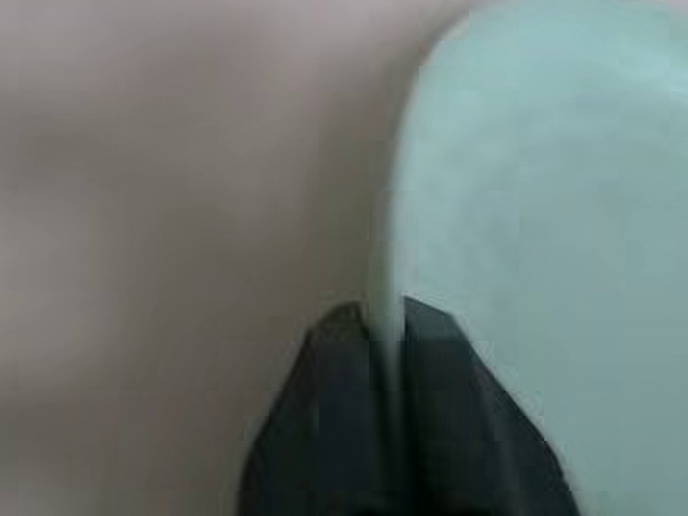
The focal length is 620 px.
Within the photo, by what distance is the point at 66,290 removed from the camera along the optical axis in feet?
0.342

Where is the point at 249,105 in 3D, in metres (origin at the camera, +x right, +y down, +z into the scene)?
(-0.020, -0.032, 0.130)

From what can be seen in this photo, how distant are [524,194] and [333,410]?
0.279 ft

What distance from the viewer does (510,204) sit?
0.132 metres

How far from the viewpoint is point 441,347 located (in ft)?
0.248

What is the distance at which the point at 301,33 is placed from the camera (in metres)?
0.144

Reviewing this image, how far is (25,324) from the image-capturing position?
0.100 m

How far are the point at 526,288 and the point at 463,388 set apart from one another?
2.32 inches

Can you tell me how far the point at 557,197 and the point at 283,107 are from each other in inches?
2.51

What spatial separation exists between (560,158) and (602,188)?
13mm

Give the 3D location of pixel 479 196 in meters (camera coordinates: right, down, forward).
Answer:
(0.028, -0.013, 0.129)

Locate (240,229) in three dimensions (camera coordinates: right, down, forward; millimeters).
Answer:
(-20, -5, 117)

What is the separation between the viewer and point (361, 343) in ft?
0.247

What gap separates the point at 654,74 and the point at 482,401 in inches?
5.46

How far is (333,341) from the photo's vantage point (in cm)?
7.5

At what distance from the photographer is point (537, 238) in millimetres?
131

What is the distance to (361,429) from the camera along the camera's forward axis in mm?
64
